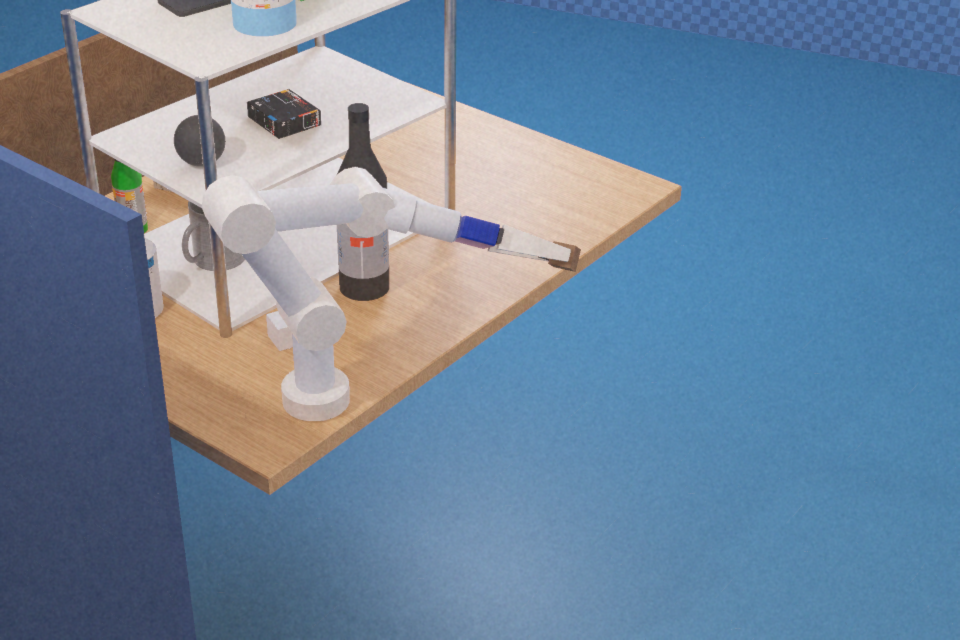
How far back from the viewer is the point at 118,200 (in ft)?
7.931

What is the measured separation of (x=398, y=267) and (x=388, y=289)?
0.067 m

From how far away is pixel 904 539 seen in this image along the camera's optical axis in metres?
2.980

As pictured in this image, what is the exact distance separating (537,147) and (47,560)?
111.6cm

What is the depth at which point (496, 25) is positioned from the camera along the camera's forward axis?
4929mm

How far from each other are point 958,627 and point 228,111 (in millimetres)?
1579

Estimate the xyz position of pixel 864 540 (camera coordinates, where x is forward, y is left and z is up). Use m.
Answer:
(2.976, -0.738, -0.423)

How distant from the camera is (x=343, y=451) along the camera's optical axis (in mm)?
3176

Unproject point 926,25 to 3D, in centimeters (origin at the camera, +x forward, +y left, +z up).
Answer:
(462.3, -133.2, 87.8)

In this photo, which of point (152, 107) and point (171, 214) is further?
point (152, 107)

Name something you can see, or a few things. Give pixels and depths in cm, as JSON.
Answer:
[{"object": "box", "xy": [284, 113], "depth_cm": 230.3}]

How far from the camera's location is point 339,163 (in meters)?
2.645

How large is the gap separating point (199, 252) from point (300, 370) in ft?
1.297

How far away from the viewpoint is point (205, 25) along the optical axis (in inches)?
84.31

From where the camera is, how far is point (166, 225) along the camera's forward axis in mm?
2470

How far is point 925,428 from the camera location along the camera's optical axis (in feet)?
10.706

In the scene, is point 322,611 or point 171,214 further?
point 322,611
